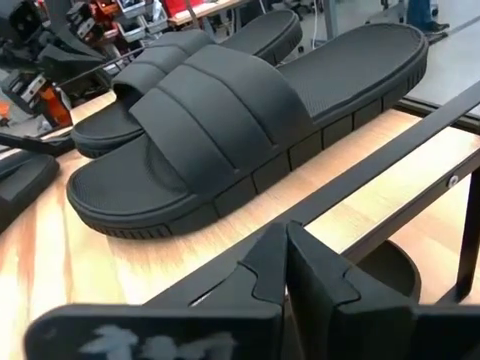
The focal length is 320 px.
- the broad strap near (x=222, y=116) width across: 0.073 meters
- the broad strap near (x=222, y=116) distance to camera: 0.164 meters
